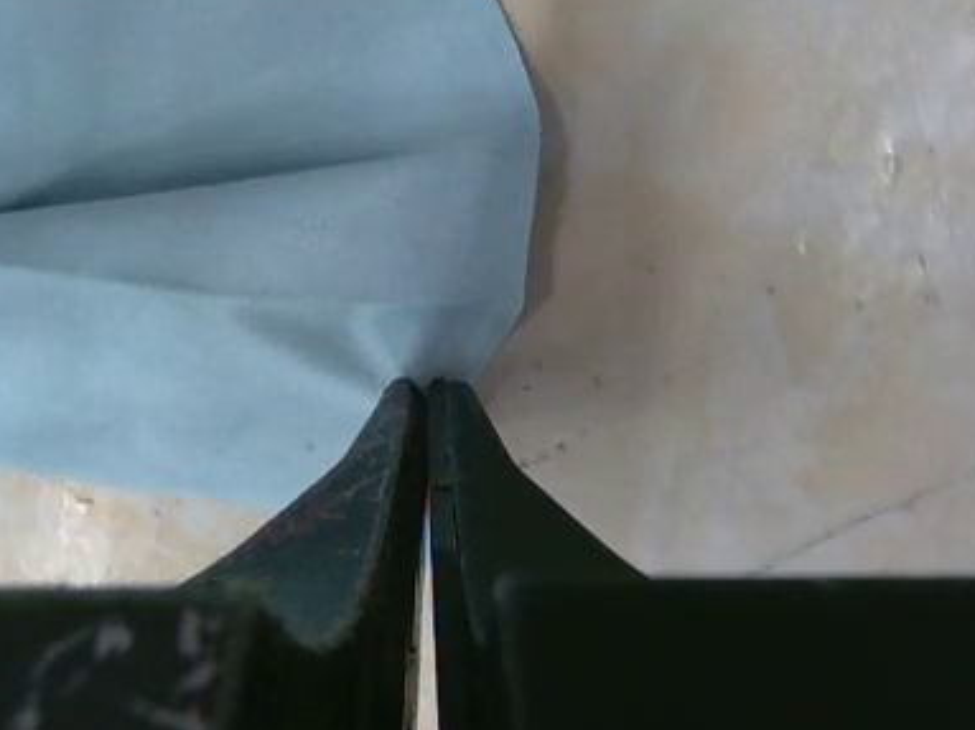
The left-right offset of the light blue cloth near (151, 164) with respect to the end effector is 0.042 metres to the left.
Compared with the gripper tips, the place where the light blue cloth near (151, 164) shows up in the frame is higher.
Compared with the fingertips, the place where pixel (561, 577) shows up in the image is lower.
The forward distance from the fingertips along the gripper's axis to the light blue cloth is 0.026 metres.
